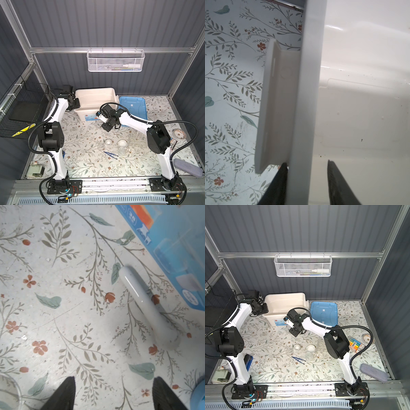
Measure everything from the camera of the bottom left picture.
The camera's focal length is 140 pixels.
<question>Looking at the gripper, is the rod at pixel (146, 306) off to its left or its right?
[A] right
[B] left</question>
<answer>[A]</answer>
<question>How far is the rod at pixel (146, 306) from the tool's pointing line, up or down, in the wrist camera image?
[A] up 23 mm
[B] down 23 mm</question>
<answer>[A]</answer>
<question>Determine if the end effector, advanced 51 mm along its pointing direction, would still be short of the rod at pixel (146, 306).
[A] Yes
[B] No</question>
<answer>[A]</answer>
